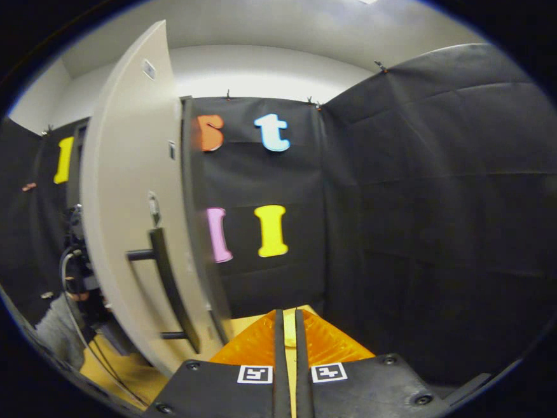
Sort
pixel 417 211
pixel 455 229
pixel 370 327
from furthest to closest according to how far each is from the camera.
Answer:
1. pixel 370 327
2. pixel 417 211
3. pixel 455 229

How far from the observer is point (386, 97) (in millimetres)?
700

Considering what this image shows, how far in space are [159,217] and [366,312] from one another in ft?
3.599

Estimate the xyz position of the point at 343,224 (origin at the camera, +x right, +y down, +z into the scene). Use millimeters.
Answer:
(353, 93, 1073)

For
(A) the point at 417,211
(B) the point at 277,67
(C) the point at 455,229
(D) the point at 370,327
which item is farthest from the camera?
(B) the point at 277,67

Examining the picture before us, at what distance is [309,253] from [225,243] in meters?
0.473

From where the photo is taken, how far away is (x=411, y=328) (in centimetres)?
62.2

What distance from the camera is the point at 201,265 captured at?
41.2 cm

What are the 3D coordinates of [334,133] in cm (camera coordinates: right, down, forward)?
(31.7, -49.5, 107.9)

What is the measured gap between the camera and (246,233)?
102.7 cm

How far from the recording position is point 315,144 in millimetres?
1153

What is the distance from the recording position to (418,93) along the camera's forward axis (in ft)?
1.799

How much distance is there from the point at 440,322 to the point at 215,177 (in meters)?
1.278

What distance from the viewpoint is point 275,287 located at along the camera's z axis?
1.069 meters

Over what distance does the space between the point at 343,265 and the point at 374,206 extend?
17.75 inches

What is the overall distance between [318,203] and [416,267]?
0.663m

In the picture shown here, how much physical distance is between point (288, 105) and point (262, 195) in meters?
0.664

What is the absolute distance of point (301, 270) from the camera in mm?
1112

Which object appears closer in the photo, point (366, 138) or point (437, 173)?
point (437, 173)

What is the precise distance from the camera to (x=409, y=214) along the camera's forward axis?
27.42 inches

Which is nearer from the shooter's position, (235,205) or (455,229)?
(455,229)

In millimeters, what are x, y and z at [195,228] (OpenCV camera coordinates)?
(-177, 46, 409)
